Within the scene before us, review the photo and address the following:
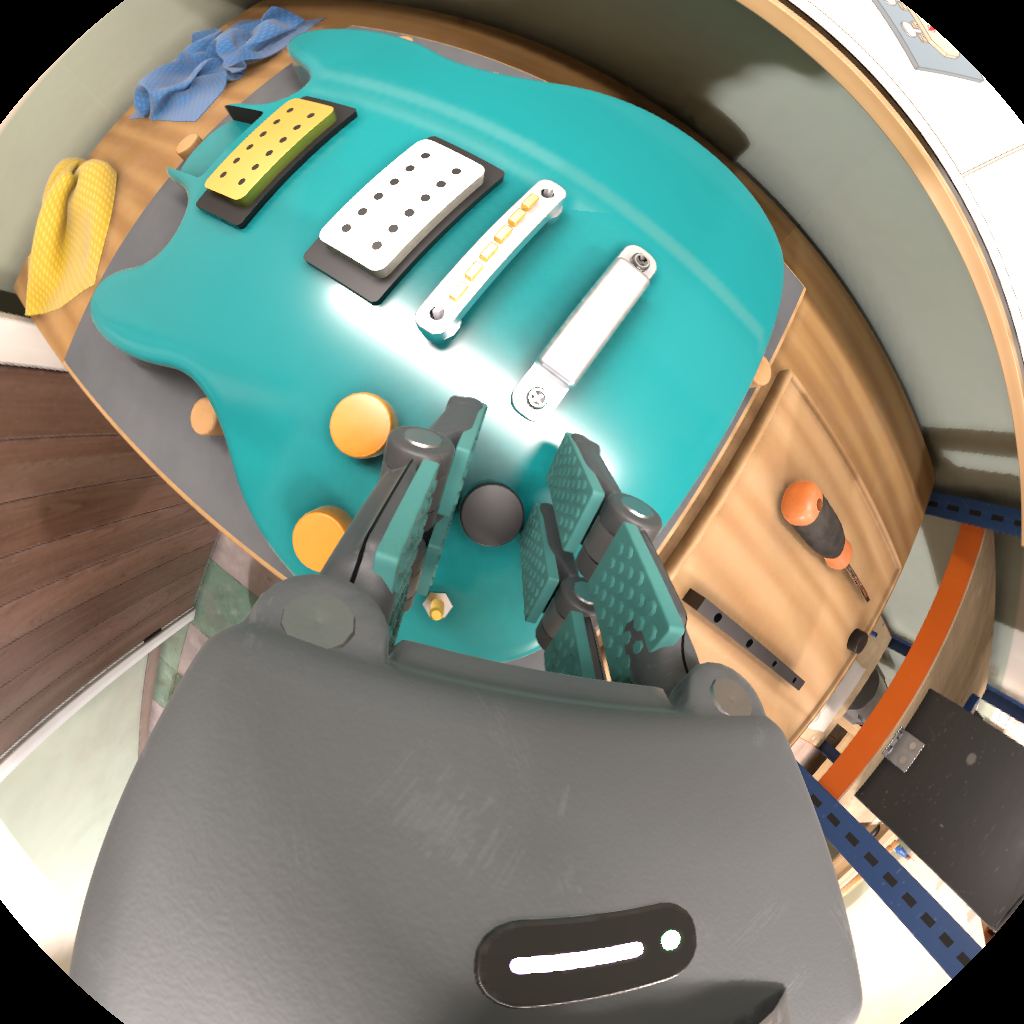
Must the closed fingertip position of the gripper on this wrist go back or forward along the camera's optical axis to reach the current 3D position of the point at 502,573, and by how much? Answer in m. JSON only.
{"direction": "forward", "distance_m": 0.036}

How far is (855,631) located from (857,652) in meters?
0.023

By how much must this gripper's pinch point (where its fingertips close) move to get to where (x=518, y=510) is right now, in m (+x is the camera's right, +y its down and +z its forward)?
(0.005, 0.003, 0.015)

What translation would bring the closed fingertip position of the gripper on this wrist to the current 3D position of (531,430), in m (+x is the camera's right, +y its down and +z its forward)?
(0.011, -0.030, 0.027)

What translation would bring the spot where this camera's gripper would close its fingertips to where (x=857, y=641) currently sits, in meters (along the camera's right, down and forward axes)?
(0.357, 0.136, 0.140)

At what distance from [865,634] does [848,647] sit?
2.4 centimetres

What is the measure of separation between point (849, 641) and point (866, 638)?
0.022 meters

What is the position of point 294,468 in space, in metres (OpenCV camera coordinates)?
(-0.092, -0.018, 0.146)

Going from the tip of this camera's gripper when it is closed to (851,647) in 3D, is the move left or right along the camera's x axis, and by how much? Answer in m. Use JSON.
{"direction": "right", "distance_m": 0.356}

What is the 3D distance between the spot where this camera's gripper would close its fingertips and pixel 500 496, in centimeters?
1.4

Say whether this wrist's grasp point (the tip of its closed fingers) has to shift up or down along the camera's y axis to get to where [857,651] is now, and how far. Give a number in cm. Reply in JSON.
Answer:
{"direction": "down", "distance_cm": 14.9}

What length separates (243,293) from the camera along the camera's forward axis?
0.421 ft

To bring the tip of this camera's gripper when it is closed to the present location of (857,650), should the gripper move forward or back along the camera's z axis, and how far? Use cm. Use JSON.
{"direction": "forward", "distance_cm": 14.1}

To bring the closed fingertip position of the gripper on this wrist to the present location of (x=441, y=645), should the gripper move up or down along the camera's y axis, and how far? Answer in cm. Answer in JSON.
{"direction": "down", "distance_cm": 6.4}

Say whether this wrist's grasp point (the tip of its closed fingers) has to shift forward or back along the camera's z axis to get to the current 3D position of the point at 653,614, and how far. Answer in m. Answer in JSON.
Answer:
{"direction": "back", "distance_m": 0.065}

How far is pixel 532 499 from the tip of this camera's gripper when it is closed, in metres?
0.034

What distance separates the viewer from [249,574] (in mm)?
1030

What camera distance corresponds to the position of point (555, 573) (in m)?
0.113

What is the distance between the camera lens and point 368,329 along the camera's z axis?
0.141 meters

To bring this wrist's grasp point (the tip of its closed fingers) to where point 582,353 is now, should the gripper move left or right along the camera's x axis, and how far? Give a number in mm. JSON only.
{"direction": "right", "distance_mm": 30}
